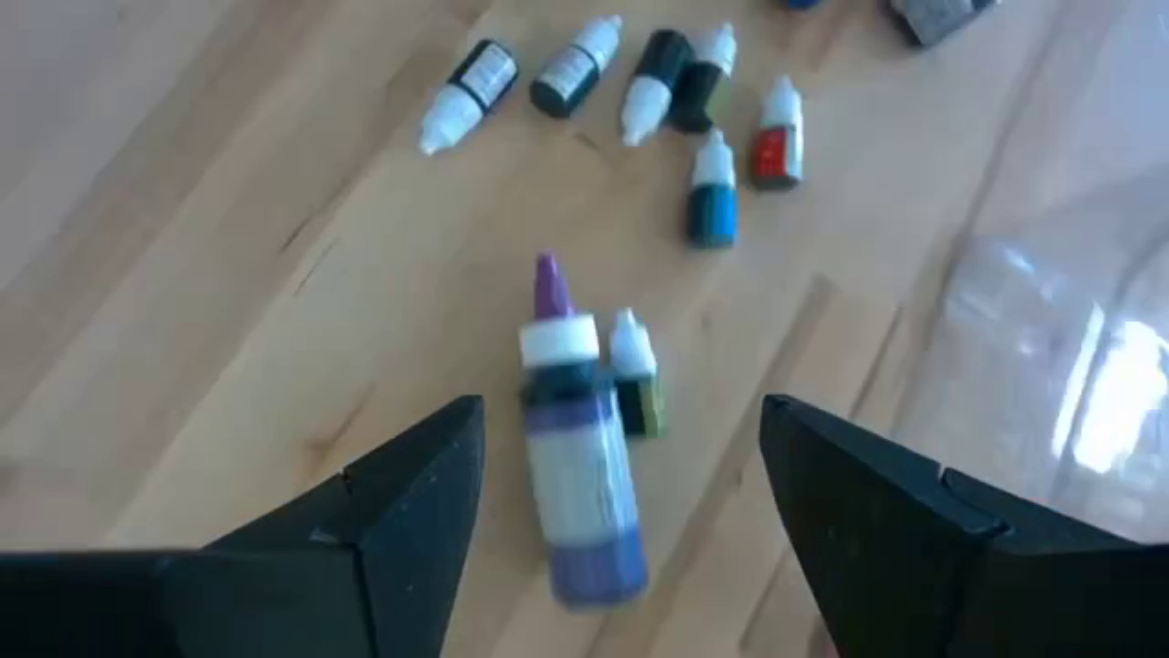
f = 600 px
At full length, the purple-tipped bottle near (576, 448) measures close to 12.3cm.
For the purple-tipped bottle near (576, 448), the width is 3.2cm.
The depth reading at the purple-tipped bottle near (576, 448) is 19.8cm.
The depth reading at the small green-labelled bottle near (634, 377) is 22.7cm.
